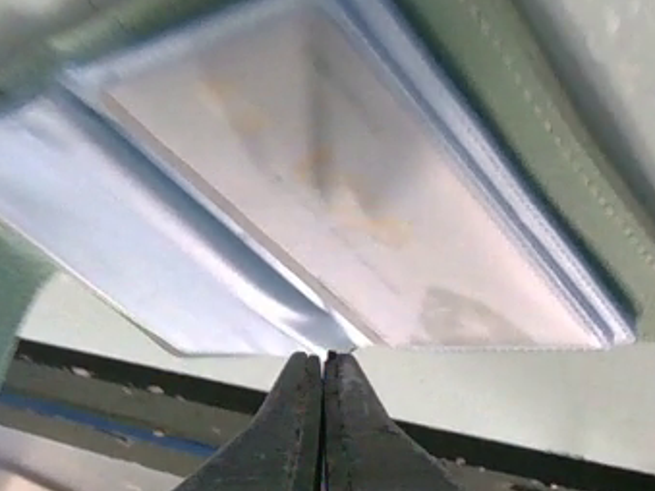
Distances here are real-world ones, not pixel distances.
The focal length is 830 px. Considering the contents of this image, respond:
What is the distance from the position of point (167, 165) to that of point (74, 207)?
3.9 centimetres

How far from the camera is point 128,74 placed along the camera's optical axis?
0.137 meters

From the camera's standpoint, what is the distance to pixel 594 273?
14.1cm

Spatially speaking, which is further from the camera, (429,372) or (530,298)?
(429,372)

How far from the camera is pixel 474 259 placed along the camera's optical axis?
0.486 feet

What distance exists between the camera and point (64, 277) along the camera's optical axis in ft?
0.800

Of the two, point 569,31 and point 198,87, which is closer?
point 569,31

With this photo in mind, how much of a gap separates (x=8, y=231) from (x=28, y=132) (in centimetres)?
5.8

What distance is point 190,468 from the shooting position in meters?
0.394

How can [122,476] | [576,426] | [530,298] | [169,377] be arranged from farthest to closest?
1. [122,476]
2. [169,377]
3. [576,426]
4. [530,298]

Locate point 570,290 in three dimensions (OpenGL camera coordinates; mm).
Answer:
(43, -8, -146)

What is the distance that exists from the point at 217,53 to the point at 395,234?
0.047m

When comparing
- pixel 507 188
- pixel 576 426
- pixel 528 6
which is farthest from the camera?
pixel 576 426

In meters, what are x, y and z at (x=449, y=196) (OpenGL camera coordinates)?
(0.020, 0.008, -0.136)

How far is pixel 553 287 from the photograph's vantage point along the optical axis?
0.147 metres

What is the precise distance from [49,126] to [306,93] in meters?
0.059

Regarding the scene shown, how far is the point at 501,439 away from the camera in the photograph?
0.787ft

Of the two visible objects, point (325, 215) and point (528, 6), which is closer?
point (528, 6)

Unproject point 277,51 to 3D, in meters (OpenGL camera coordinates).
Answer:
(-0.007, 0.028, -0.122)

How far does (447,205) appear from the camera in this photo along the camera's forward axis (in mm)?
139

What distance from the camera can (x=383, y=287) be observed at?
16.9 cm

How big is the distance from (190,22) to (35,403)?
1.044ft

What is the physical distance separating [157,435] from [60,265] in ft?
0.558
